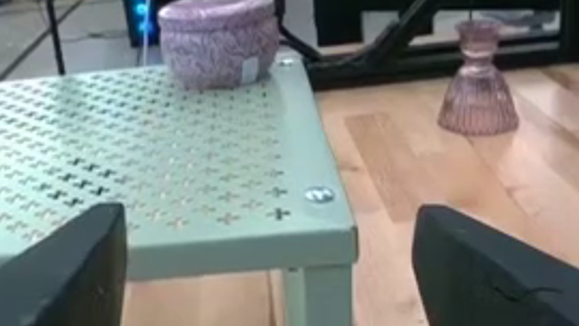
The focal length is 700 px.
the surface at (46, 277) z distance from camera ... 8 centimetres
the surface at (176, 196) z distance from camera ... 20 centimetres
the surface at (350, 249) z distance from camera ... 18 centimetres
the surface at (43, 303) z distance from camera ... 7 centimetres
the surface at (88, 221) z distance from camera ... 10 centimetres
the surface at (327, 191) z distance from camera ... 20 centimetres
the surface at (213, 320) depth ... 37 centimetres
